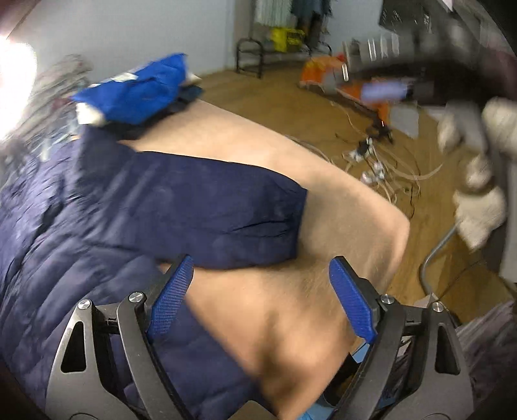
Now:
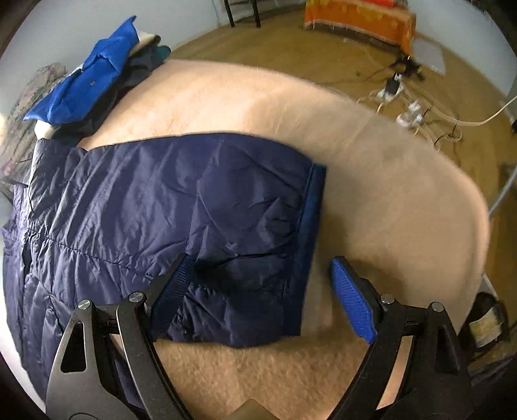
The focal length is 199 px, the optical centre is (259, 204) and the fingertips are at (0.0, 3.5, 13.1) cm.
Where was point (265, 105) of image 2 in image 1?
[277, 157]
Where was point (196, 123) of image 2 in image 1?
[234, 156]
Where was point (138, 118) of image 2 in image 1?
[186, 141]
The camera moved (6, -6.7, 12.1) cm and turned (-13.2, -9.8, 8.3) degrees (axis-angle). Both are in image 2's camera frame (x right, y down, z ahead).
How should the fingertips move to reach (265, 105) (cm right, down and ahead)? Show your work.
In image 1: (277, 157)
Lens distortion: small
Without the rotation = (277, 157) rotated by (13.2, 9.8, -8.3) degrees = (304, 97)
Disparity in x = 304 − 265 = 39 px
Pixels from centre = 304 − 259 = 45 px
Depth = (focal length × move right − pixels from centre × move ahead) / disparity = (199 × 6 − 45 × 12.1) / 39 = (1194 − 544.5) / 39 = 649.5 / 39 = 16.7 cm
Right of the camera ≈ 0.5 cm
Down from the camera ≈ -9.1 cm
Offset = (right, down, depth) − fingertips = (0.5, -9.1, 16.7) − (0.0, 3.5, 13.1) = (0.5, -12.6, 3.6) cm
Between the fingers? no
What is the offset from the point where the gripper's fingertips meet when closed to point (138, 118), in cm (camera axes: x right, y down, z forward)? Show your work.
In image 1: (186, 141)
Lens distortion: too large to triangulate
Depth by eye ≈ 20.7 cm
Right of the camera ≈ -15.8 cm
Down from the camera ≈ -11.2 cm
Offset = (right, down, depth) − fingertips = (-15.8, -11.2, 20.7) − (0.0, 3.5, 13.1) = (-15.8, -14.7, 7.6) cm
Between the fingers? no
